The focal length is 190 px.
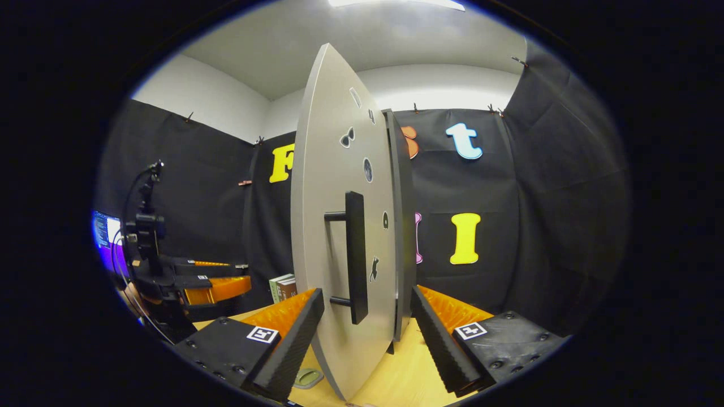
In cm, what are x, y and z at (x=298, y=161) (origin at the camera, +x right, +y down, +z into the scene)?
(-5.8, -4.8, 15.1)

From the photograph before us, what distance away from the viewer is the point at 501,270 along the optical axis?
0.764 m

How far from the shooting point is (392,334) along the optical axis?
1.342 ft

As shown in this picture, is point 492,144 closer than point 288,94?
Yes

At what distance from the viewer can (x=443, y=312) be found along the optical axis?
91mm

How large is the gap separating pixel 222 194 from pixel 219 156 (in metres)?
0.370

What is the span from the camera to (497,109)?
2.707 ft

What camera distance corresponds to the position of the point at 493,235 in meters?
0.804

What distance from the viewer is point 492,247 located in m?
0.798

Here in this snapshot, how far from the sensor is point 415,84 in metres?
1.261

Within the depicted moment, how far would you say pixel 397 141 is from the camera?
1.667 feet

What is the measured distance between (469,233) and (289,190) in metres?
1.174

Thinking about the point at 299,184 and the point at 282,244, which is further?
the point at 282,244

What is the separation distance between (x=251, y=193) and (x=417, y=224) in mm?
1237

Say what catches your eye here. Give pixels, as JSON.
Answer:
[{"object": "handle", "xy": [355, 257]}, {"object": "cabinet door", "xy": [334, 237]}]

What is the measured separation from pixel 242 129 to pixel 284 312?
2.274 meters

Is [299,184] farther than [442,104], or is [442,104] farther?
[442,104]

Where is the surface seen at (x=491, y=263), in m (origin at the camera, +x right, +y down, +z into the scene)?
(0.729, 0.356, 0.790)
